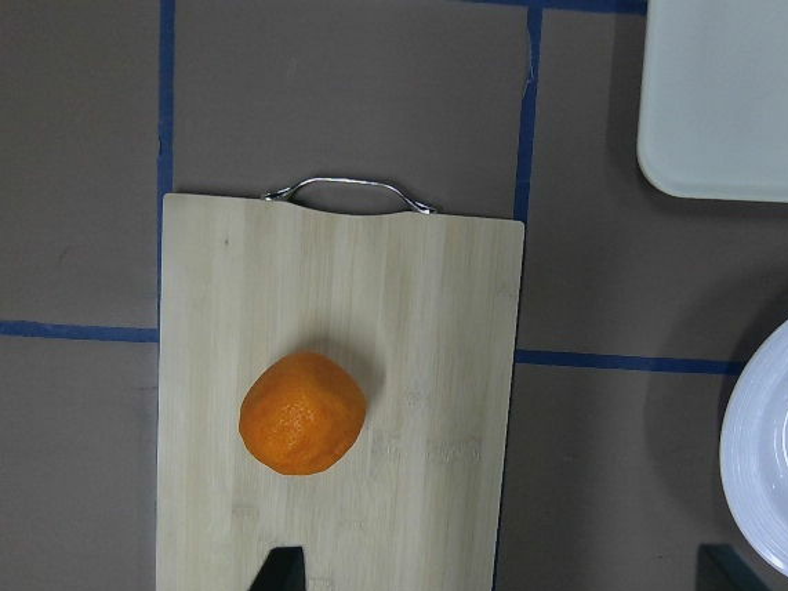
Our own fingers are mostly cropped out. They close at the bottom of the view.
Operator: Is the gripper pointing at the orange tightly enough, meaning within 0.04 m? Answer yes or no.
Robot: no
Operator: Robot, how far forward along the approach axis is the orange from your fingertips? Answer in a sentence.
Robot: For the fingertips to be even with the orange, the arm must advance 0.219 m.
